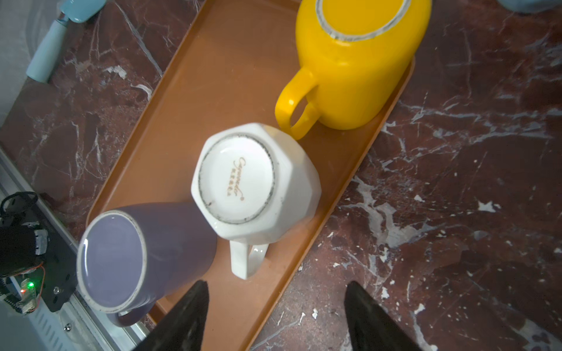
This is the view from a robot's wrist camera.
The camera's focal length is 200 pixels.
The photo shows the white faceted mug located at 256,190, relative to the grey mug located at 147,247, on the right.
The white faceted mug located at 256,190 is the target; the vertical direction the grey mug located at 147,247 needs to travel in the image is up.
